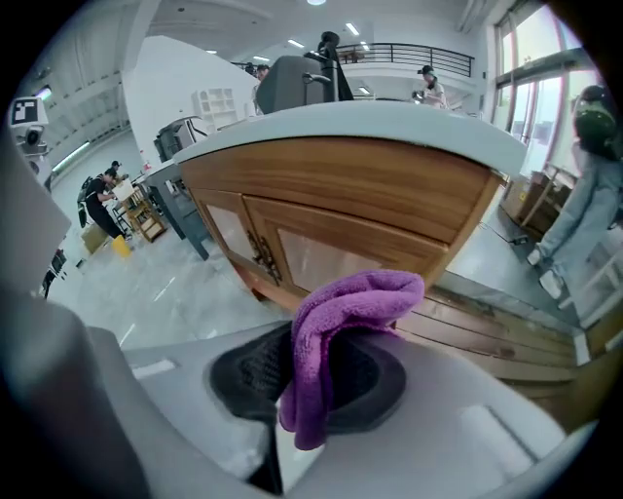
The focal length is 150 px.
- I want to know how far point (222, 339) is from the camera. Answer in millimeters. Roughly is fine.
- 64 millimeters
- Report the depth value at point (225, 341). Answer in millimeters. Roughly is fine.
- 63 millimeters
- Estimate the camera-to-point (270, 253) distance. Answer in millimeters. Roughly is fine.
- 301 millimeters
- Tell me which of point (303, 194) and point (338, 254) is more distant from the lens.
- Point (338, 254)
